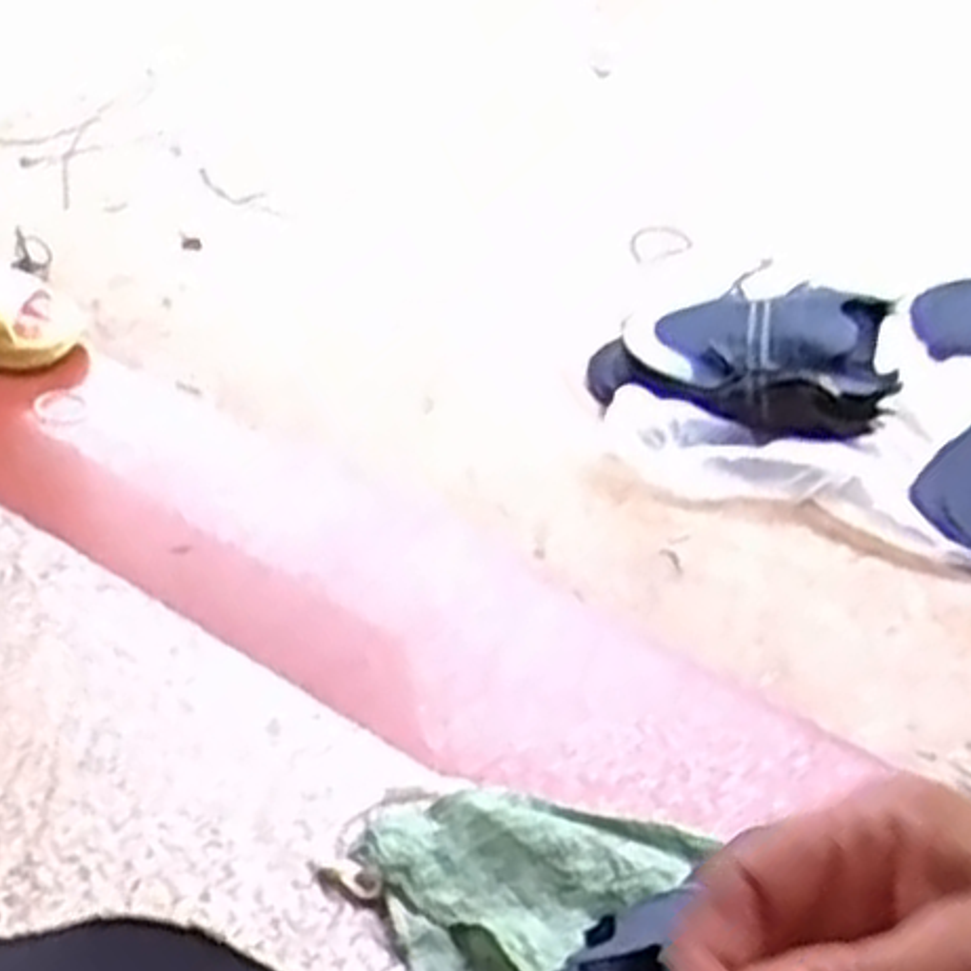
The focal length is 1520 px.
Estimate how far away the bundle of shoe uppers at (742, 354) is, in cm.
160.1
